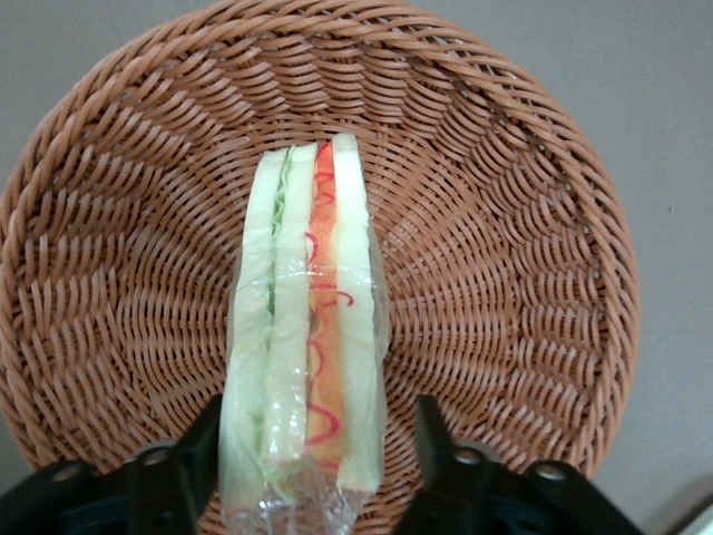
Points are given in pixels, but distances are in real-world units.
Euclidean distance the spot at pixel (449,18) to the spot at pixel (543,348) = 0.179 m
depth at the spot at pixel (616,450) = 0.267 m
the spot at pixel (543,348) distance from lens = 0.225 m
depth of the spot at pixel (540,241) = 0.213 m
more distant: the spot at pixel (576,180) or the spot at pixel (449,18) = the spot at pixel (449,18)
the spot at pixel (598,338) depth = 0.198 m
